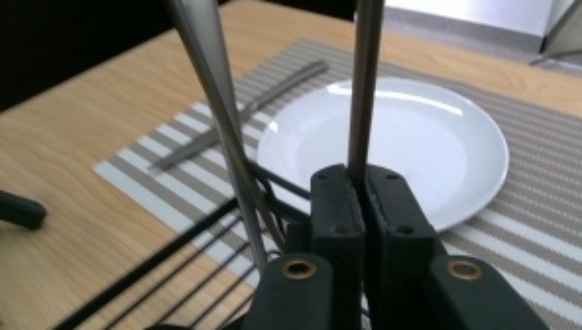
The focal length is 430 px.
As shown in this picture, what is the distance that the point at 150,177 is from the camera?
38.3cm

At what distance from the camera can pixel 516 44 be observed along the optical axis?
62.55 inches

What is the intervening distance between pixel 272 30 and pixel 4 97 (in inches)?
35.36

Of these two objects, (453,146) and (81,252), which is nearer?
(81,252)

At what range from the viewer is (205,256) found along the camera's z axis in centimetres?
31.0

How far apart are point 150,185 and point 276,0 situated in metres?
1.420

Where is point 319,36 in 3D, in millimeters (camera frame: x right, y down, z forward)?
(38, -166, 553)

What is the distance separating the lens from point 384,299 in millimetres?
76

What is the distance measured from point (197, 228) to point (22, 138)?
384mm

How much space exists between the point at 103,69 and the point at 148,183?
25.4cm

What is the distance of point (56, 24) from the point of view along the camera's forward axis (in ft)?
3.805

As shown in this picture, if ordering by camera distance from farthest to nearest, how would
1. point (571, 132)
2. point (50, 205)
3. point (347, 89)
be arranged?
point (347, 89) > point (50, 205) > point (571, 132)

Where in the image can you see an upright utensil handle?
(368, 48)

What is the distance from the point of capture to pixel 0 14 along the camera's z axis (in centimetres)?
106.5

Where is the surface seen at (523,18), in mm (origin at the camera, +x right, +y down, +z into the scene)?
(855, -538, 1521)

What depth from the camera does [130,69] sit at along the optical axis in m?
0.549

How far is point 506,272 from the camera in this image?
0.263 m

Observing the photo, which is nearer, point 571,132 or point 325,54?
point 571,132
